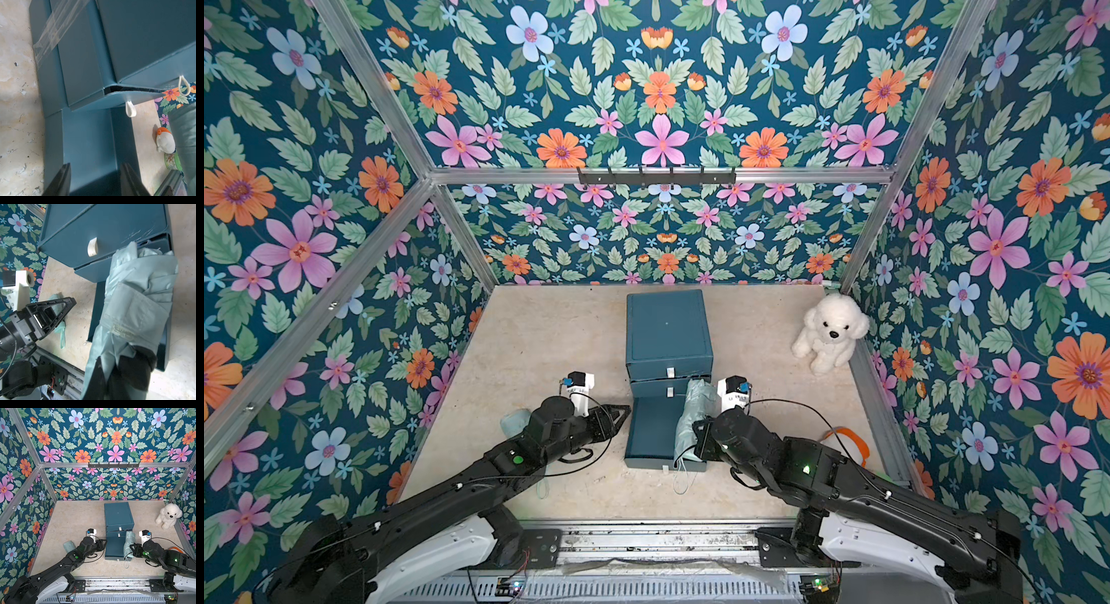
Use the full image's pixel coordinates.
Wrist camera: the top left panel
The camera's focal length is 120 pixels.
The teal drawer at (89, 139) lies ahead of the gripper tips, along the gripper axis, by 0.124 m.
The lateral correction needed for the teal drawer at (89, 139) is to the left.
